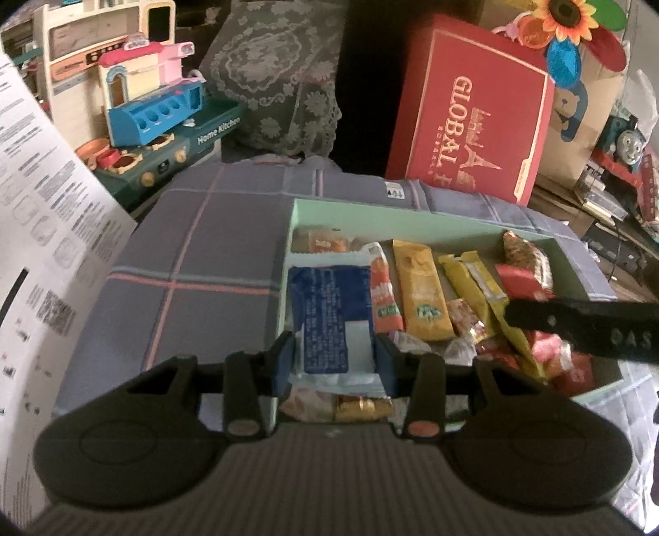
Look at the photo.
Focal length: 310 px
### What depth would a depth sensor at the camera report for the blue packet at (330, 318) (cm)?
I'd say 15.7 centimetres.

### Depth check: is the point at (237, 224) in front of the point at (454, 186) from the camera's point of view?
yes

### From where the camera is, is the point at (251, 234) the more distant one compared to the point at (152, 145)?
no

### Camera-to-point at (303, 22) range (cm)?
73.6 centimetres.

